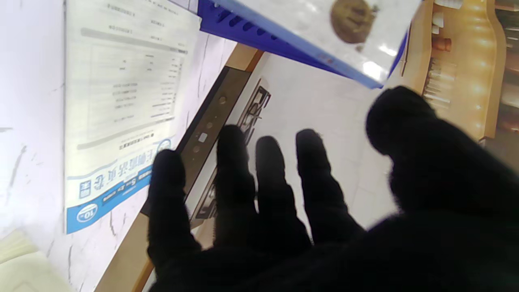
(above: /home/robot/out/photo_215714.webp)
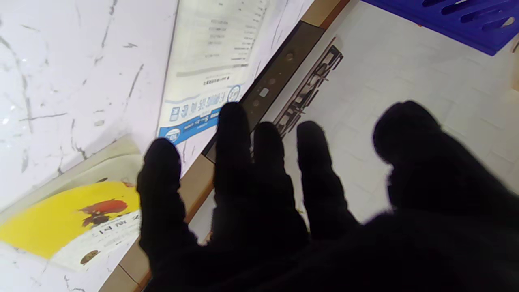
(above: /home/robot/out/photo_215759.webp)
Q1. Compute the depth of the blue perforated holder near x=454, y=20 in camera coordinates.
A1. 0.219 metres

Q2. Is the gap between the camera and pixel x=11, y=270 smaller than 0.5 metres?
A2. yes

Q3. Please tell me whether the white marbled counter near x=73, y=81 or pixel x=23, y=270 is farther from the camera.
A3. pixel x=23, y=270

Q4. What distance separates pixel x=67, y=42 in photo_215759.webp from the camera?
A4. 0.165 metres

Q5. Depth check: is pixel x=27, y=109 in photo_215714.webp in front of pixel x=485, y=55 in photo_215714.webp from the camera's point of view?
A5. yes

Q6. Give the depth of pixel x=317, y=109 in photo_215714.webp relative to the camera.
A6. 0.574 metres

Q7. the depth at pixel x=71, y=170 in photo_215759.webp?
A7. 0.228 metres

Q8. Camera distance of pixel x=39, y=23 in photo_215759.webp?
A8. 0.144 metres

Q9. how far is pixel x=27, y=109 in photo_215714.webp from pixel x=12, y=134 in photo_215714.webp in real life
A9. 0.024 metres

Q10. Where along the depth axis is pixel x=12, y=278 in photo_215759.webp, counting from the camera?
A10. 0.235 metres

